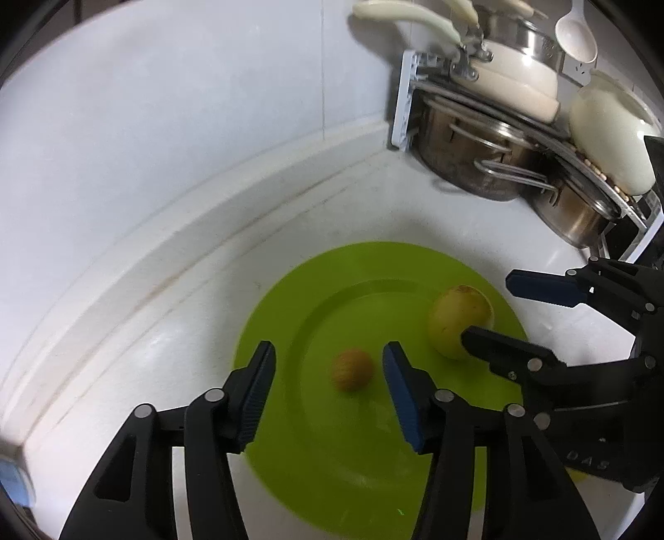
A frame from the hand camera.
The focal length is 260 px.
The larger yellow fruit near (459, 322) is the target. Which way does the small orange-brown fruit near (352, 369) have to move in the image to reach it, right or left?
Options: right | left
right
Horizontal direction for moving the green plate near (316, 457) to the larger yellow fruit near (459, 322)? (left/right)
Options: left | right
right
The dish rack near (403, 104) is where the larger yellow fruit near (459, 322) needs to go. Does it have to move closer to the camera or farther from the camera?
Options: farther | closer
farther
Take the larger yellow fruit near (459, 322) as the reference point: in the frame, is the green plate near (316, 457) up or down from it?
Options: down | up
down
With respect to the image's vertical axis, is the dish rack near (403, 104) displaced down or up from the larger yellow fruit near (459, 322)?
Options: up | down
up
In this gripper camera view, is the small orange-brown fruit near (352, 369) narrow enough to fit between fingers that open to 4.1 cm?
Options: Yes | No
Yes
